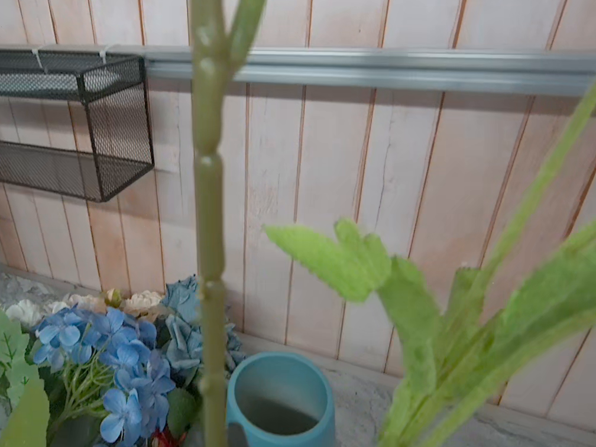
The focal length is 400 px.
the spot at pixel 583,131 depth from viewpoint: 44 cm
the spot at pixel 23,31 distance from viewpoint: 49 cm
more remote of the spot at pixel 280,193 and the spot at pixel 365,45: the spot at pixel 280,193
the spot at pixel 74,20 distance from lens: 47 cm
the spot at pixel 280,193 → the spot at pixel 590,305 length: 42 cm
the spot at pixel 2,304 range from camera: 60 cm
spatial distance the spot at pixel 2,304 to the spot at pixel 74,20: 46 cm
